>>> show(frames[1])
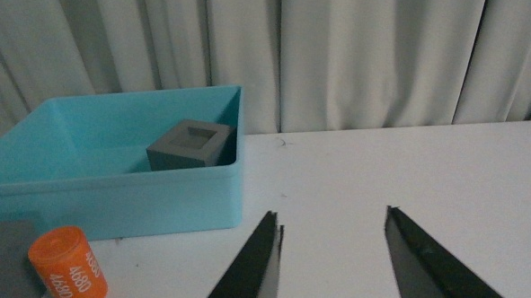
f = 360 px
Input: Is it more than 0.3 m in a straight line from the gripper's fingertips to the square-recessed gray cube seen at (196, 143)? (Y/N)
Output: Y
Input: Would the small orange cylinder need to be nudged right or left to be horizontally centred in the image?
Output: right
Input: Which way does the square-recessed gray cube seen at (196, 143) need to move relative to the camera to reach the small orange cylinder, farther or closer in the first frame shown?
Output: closer
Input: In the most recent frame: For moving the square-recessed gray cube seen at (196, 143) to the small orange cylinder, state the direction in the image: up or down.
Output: down
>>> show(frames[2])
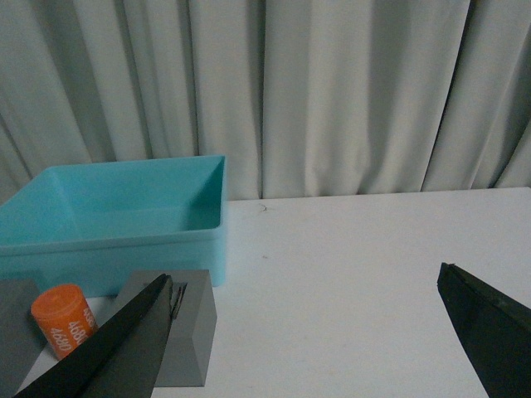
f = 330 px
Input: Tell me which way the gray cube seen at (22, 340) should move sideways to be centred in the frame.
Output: right
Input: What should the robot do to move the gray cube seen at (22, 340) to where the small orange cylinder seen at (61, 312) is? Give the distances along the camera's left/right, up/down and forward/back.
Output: 0.060 m right, then 0.039 m up, then 0.029 m back
